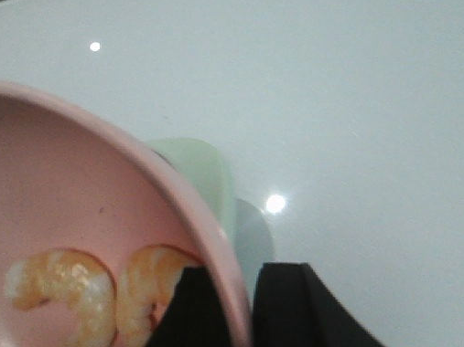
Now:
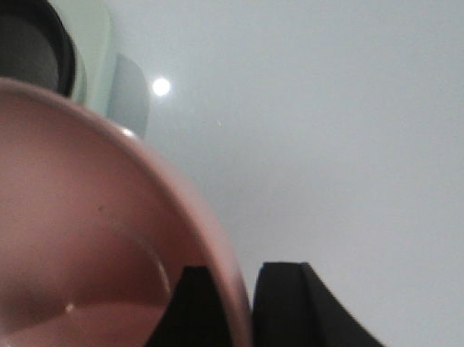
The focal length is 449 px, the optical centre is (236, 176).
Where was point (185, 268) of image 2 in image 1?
on the gripper
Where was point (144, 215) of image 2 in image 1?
out of view
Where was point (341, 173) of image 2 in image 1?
out of view
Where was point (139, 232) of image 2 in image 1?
out of view
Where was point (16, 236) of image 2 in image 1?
out of view
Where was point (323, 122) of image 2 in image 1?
out of view
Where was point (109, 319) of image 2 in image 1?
out of view
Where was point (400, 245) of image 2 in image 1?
out of view
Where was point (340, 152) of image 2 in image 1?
out of view
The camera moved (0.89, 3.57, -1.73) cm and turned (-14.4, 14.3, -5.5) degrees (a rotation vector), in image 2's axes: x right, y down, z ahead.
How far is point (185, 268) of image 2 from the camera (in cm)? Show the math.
Same point in image 1: it moves with the camera, so can't triangulate
Estimated depth ≈ 11.1 cm
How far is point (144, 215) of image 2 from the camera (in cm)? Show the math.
Same point in image 1: out of view, so can't triangulate
Estimated depth ≈ 15.4 cm
